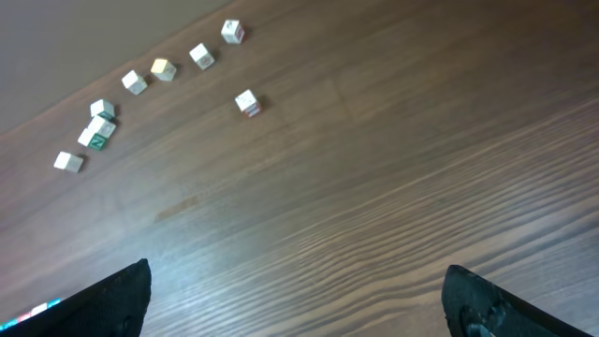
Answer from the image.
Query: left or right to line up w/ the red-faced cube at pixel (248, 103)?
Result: Left.
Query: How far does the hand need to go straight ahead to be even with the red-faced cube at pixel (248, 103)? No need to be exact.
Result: Around 0.43 m.
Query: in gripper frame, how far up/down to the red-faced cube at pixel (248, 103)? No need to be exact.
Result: Down: 0.04 m.
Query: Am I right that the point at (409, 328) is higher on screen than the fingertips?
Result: No.
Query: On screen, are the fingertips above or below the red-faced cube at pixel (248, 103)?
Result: Below.
